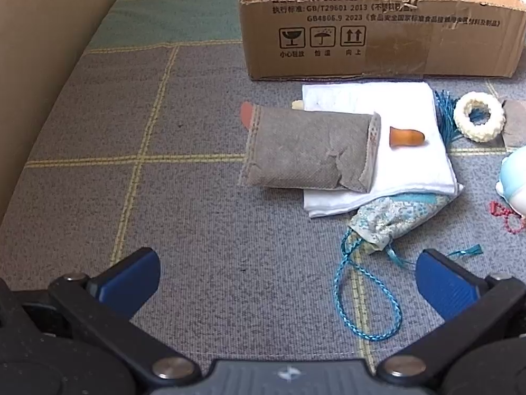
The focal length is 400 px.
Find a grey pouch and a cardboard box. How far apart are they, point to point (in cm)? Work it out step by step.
Grey pouch: pixel (315, 150), depth ≈ 24.3 cm
Cardboard box: pixel (332, 0), depth ≈ 27.3 cm
Offset across the image ≈ 11.3 cm
Depth offset = 27.3 − 24.3 = 3.0 cm
Distance = √(offset across the image² + depth offset²) = √(11.3² + 3.0²) = 11.7 cm
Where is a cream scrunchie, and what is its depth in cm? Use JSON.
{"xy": [491, 129], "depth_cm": 26.6}
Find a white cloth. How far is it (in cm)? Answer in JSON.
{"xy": [403, 105], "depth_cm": 27.3}
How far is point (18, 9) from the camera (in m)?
0.28
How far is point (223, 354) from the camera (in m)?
0.18
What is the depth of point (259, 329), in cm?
19.5
